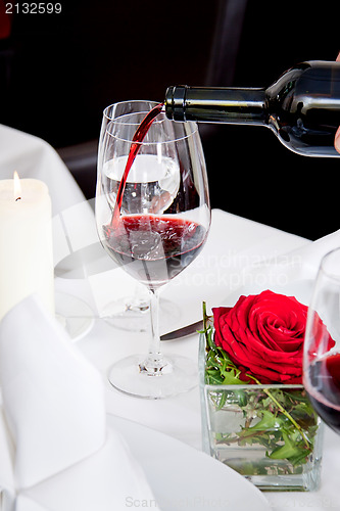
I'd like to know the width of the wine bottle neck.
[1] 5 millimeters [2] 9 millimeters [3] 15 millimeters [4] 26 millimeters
4
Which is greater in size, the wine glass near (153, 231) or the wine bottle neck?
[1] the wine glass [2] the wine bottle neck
1
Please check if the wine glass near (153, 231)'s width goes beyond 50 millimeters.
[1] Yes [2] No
1
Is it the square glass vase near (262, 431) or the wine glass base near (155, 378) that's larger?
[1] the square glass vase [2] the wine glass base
1
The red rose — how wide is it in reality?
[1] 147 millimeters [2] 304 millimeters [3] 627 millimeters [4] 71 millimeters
4
